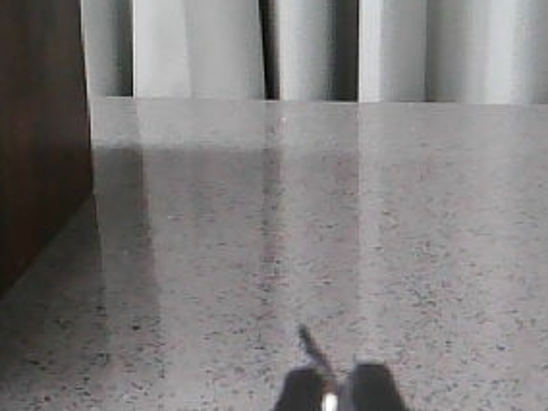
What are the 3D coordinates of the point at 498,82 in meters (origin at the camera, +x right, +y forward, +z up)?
(0.181, 0.747, 0.099)

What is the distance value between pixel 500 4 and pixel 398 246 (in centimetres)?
32.7

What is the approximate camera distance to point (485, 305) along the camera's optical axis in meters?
0.404

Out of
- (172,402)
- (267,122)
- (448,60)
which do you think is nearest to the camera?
(172,402)

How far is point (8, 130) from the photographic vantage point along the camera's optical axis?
42.4 cm

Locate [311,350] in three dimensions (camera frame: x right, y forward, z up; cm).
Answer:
(1.5, 37.3, -5.7)

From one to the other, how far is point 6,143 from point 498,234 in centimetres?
24.3

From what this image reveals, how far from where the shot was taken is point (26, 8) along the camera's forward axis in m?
0.439

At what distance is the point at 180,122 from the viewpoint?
2.331 ft

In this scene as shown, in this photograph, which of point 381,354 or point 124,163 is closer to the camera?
point 381,354

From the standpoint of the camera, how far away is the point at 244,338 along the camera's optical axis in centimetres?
38.4

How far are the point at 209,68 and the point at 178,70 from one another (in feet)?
0.088

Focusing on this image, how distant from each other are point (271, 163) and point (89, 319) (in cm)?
23.4

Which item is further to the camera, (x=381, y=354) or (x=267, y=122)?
(x=267, y=122)

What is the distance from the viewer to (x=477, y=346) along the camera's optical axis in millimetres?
370

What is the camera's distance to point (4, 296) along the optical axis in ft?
1.403

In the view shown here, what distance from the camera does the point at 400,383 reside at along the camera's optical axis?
34.6cm
